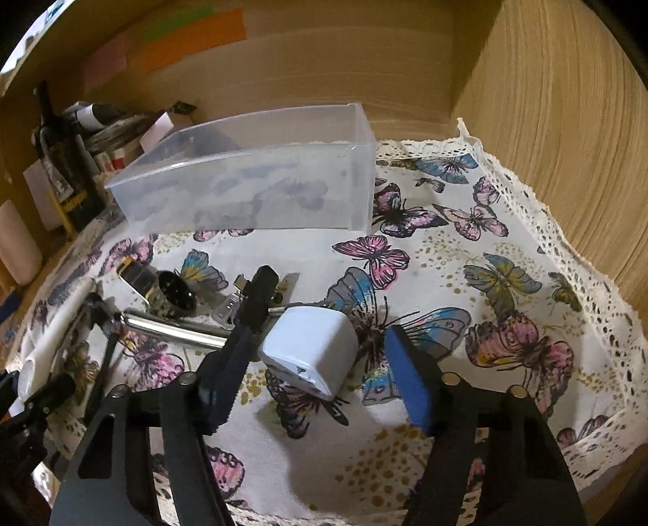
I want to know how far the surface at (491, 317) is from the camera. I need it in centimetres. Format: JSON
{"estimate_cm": 12.1}
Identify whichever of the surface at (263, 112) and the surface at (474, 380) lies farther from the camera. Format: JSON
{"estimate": "surface at (263, 112)"}
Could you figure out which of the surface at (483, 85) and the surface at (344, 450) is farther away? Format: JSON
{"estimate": "surface at (483, 85)"}
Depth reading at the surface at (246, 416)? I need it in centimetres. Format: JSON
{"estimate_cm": 10.4}
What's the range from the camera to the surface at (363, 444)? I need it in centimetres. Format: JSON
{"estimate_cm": 8.8}
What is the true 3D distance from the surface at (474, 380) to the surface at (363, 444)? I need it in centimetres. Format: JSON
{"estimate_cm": 6.5}
